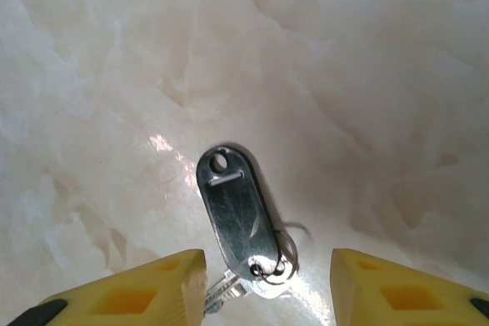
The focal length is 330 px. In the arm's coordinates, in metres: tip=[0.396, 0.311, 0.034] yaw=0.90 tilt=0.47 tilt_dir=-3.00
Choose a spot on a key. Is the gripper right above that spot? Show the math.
Key: pixel (237, 217)
Where the gripper would land: (289, 235)
Offset right in the picture ≈ -0.019 m
Offset up in the picture ≈ 0.006 m
Picture right, in the arm's axes = (cos(yaw), sin(yaw)) = (cos(0.90), sin(0.90)) = (0.622, 0.783)
Picture up, in the arm's axes = (-sin(yaw), cos(yaw)) = (-0.783, 0.622)
Move = offset right * picture right + offset up * picture up = -0.019 * (0.622, 0.783) + 0.006 * (-0.783, 0.622) = (-0.017, -0.011) m
Target = tip + move = (0.396, 0.311) + (-0.017, -0.011) = (0.379, 0.300) m
Length of the move = sqrt((-0.017)^2 + (-0.011)^2) = 0.02025 m
Lined up (within 0.02 m)? 0.02025 >= 0.02, so no
